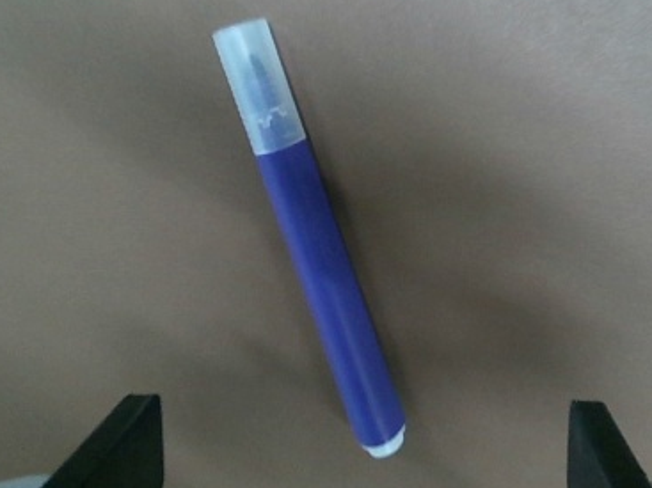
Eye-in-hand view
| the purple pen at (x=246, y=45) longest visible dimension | 13 cm |
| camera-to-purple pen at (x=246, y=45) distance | 19 cm |
